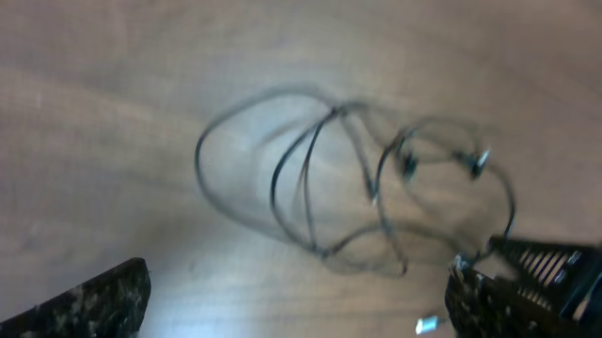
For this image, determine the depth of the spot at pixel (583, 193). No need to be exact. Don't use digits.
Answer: five hundred twenty-three millimetres
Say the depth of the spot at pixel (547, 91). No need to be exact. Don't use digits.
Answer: four hundred ninety millimetres
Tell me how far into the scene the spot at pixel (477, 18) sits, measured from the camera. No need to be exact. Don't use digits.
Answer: four hundred forty-five millimetres
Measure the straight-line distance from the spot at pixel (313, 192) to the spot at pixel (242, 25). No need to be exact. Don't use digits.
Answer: two hundred fifteen millimetres
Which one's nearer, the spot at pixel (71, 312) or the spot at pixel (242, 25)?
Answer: the spot at pixel (71, 312)
